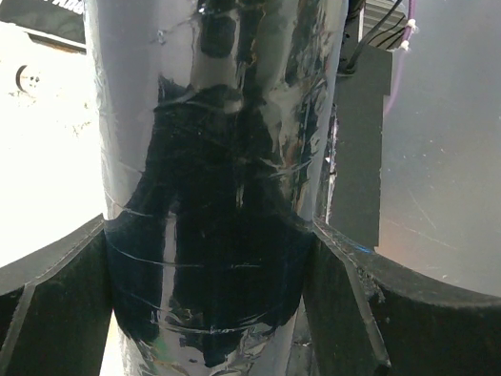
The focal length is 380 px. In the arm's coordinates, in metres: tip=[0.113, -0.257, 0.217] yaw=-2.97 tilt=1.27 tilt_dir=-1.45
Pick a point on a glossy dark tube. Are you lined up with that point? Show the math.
Glossy dark tube: pixel (213, 37)
Spot straight below the gripper: (210, 217)
Offset right in the picture ≈ -0.012 m
Offset up in the picture ≈ 0.012 m
Picture right, in the arm's axes = (cos(yaw), sin(yaw)) = (cos(-2.97), sin(-2.97)) = (-0.985, -0.171)
Picture up, in the arm's axes = (-sin(yaw), cos(yaw)) = (0.171, -0.985)
Move = offset right × picture right + offset up × picture up = -0.012 × (-0.985, -0.171) + 0.012 × (0.171, -0.985) = (0.014, -0.010) m
New position = tip + move = (0.113, -0.257) + (0.014, -0.010) = (0.127, -0.267) m
Distance to move = √(0.014² + (-0.010)²) = 0.017 m
Lined up (within 0.02 m)? 0.017 < 0.02, so yes
